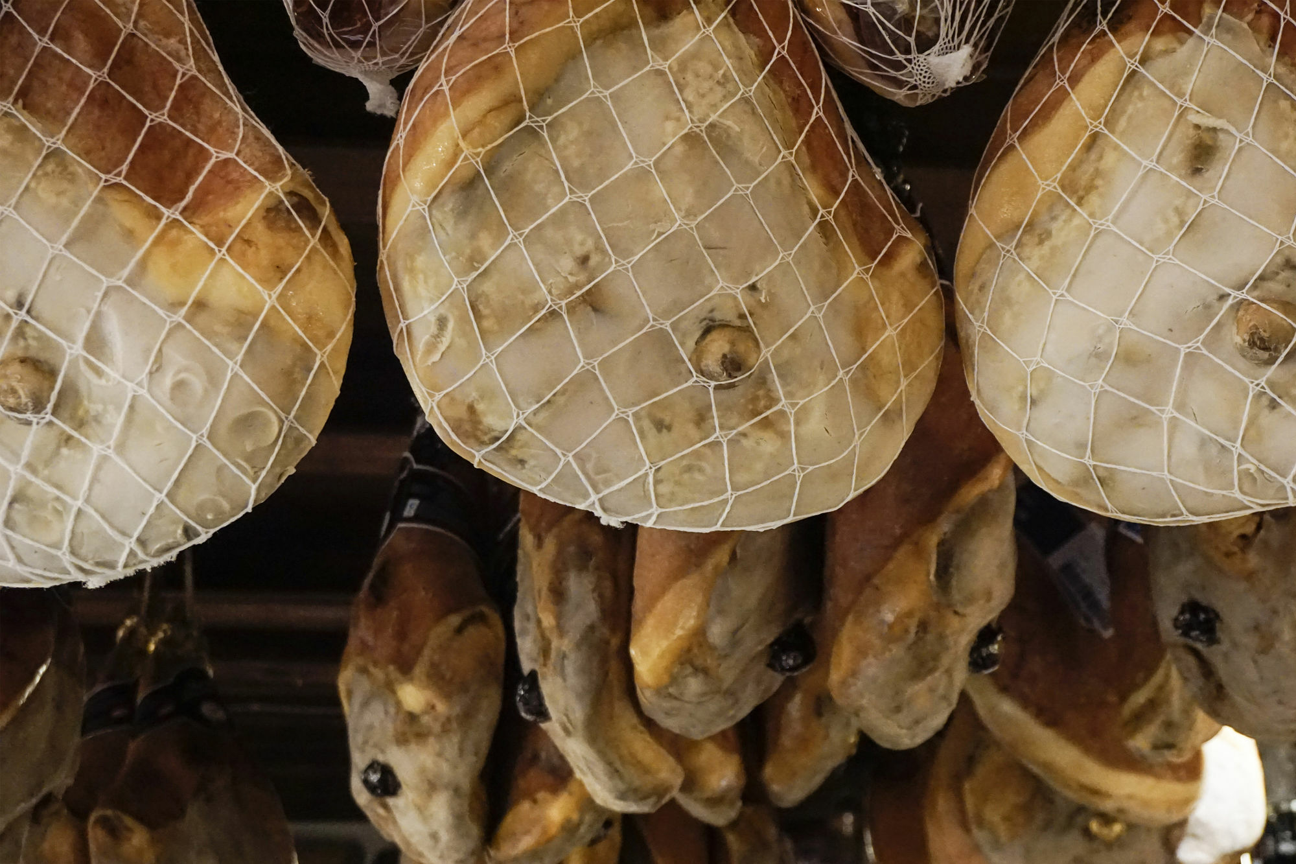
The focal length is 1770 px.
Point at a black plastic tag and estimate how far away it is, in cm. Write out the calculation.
Position in the image: (1069, 554)
Opposite edges: (1028, 483), (1113, 632)
Span in the image = √((1113 − 1028)² + (632 − 483)²) = 172 px
Actual span ≈ 14.0 cm
Distance = focal length × actual span ÷ span in the image = 1770 × 14.0 ÷ 172 = 144.1 cm
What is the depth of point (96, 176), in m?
1.020
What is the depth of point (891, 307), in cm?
104.3
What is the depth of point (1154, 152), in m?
0.989
